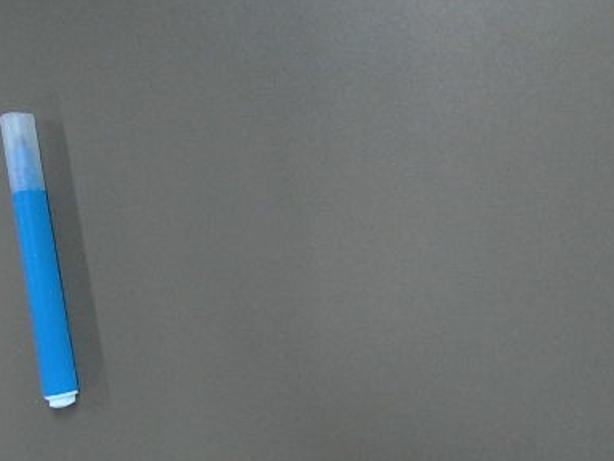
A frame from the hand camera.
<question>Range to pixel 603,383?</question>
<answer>31.4 cm</answer>
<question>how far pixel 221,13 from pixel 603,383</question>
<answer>23.0 cm</answer>
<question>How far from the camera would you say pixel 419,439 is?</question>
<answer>31.8 cm</answer>
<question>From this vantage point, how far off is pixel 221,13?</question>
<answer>33.6 cm</answer>
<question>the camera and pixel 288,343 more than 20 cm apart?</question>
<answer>yep</answer>
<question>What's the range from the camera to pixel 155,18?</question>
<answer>33.8 cm</answer>
